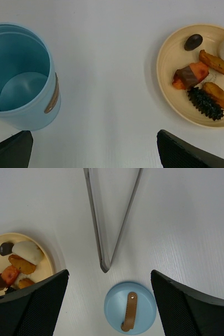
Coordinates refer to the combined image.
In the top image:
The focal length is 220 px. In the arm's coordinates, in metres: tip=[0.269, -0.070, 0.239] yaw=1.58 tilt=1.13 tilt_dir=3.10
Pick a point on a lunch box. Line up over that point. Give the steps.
Lunch box: pixel (5, 77)
Where the gripper would land: (82, 153)
Gap right in the image ≈ -0.127 m
Gap up in the image ≈ 0.118 m
Image right, in the arm's axes = (cos(yaw), sin(yaw)) = (cos(1.58), sin(1.58)) = (-0.009, 1.000)
Image up, in the arm's axes = (-sin(yaw), cos(yaw)) = (-1.000, -0.009)
Move = gap right × image right + gap up × image up = -0.127 × (-0.009, 1.000) + 0.118 × (-1.000, -0.009) = (-0.117, -0.128) m
Goal = tip + move = (0.269, -0.070) + (-0.117, -0.128) = (0.152, -0.198) m
Distance to move = √((-0.117)² + (-0.128)²) = 0.173 m
Lined up before the move (within 0.02 m)? 0.173 ≥ 0.02, so no
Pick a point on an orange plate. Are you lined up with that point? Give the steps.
Orange plate: pixel (171, 94)
Where the gripper would land: (82, 153)
Gap right in the image ≈ 0.161 m
Gap up in the image ≈ 0.106 m
Image right, in the arm's axes = (cos(yaw), sin(yaw)) = (cos(1.58), sin(1.58)) = (-0.009, 1.000)
Image up, in the arm's axes = (-sin(yaw), cos(yaw)) = (-1.000, -0.009)
Move = gap right × image right + gap up × image up = 0.161 × (-0.009, 1.000) + 0.106 × (-1.000, -0.009) = (-0.107, 0.160) m
Goal = tip + move = (0.269, -0.070) + (-0.107, 0.160) = (0.162, 0.090) m
Distance to move = √((-0.107)² + 0.160²) = 0.192 m
Lined up (within 0.02 m)? 0.192 ≥ 0.02, so no
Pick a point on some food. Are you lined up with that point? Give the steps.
Food: pixel (218, 95)
Where the gripper would land: (82, 153)
Gap right in the image ≈ 0.241 m
Gap up in the image ≈ 0.100 m
Image right, in the arm's axes = (cos(yaw), sin(yaw)) = (cos(1.58), sin(1.58)) = (-0.009, 1.000)
Image up, in the arm's axes = (-sin(yaw), cos(yaw)) = (-1.000, -0.009)
Move = gap right × image right + gap up × image up = 0.241 × (-0.009, 1.000) + 0.100 × (-1.000, -0.009) = (-0.102, 0.240) m
Goal = tip + move = (0.269, -0.070) + (-0.102, 0.240) = (0.167, 0.170) m
Distance to move = √((-0.102)² + 0.240²) = 0.261 m
Lined up (within 0.02 m)? 0.261 ≥ 0.02, so no
